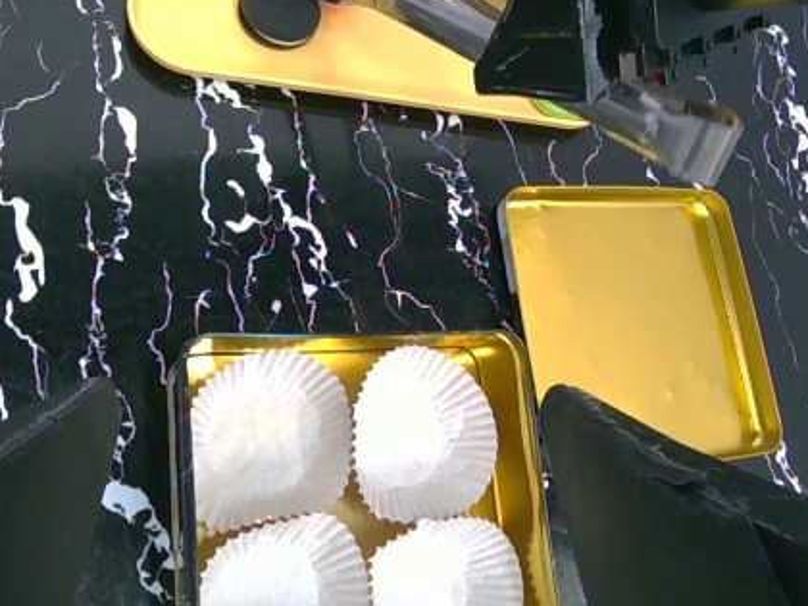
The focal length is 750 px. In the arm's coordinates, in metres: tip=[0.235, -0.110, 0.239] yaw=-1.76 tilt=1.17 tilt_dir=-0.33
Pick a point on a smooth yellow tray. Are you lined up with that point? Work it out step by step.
Smooth yellow tray: pixel (360, 54)
Spot straight below the gripper: (196, 467)
Error right in the picture ≈ 0.086 m
Error up in the picture ≈ 0.247 m
Picture right, in the arm's axes = (cos(yaw), sin(yaw)) = (cos(-1.76), sin(-1.76)) = (-0.188, -0.982)
Picture up, in the arm's axes = (-sin(yaw), cos(yaw)) = (0.982, -0.188)
Move = error right × picture right + error up × picture up = 0.086 × (-0.188, -0.982) + 0.247 × (0.982, -0.188) = (0.226, -0.131) m
Target = tip + move = (0.235, -0.110) + (0.226, -0.131) = (0.461, -0.241) m
Length of the move = √(0.226² + (-0.131)²) = 0.261 m
Lined up (within 0.02 m)? 0.261 ≥ 0.02, so no
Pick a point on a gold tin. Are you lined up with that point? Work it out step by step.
Gold tin: pixel (493, 356)
Spot straight below the gripper: (196, 467)
Error right in the picture ≈ 0.150 m
Error up in the picture ≈ 0.062 m
Picture right, in the arm's axes = (cos(yaw), sin(yaw)) = (cos(-1.76), sin(-1.76)) = (-0.188, -0.982)
Picture up, in the arm's axes = (-sin(yaw), cos(yaw)) = (0.982, -0.188)
Move = error right × picture right + error up × picture up = 0.150 × (-0.188, -0.982) + 0.062 × (0.982, -0.188) = (0.033, -0.159) m
Target = tip + move = (0.235, -0.110) + (0.033, -0.159) = (0.268, -0.269) m
Length of the move = √(0.033² + (-0.159)²) = 0.162 m
Lined up (within 0.02 m)? 0.162 ≥ 0.02, so no
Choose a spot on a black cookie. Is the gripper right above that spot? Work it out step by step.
Black cookie: pixel (279, 12)
Spot straight below the gripper: (196, 467)
Error right in the picture ≈ 0.034 m
Error up in the picture ≈ 0.257 m
Picture right, in the arm's axes = (cos(yaw), sin(yaw)) = (cos(-1.76), sin(-1.76)) = (-0.188, -0.982)
Picture up, in the arm's axes = (-sin(yaw), cos(yaw)) = (0.982, -0.188)
Move = error right × picture right + error up × picture up = 0.034 × (-0.188, -0.982) + 0.257 × (0.982, -0.188) = (0.246, -0.082) m
Target = tip + move = (0.235, -0.110) + (0.246, -0.082) = (0.481, -0.192) m
Length of the move = √(0.246² + (-0.082)²) = 0.259 m
Lined up (within 0.02 m)? 0.259 ≥ 0.02, so no
